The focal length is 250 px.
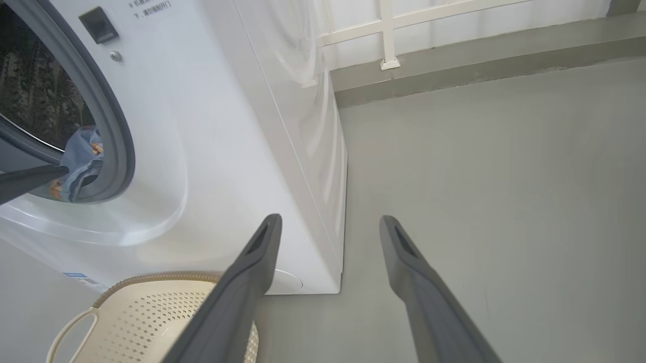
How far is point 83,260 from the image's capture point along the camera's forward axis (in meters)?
0.42

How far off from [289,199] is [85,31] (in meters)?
0.22

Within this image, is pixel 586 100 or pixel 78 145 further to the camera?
pixel 586 100

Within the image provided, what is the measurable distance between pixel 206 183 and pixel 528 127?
751 millimetres

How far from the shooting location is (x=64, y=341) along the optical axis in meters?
0.35

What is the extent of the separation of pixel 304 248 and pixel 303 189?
83mm

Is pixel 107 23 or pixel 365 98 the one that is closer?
pixel 107 23

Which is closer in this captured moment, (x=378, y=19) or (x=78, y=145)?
(x=78, y=145)

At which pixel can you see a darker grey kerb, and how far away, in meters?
(479,60), 0.805 meters

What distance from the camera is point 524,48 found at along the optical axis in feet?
2.59

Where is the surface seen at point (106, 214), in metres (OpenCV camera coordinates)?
(-0.311, 0.048, 0.344)

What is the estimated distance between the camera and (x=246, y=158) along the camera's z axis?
22.8cm

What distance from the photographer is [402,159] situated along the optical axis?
654 millimetres

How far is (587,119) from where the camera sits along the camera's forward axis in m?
0.58

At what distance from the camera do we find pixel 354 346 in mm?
358

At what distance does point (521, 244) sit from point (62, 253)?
2.595 feet

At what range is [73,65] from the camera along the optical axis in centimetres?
19.5

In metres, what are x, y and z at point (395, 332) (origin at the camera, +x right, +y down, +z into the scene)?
(0.106, 0.223, 0.356)
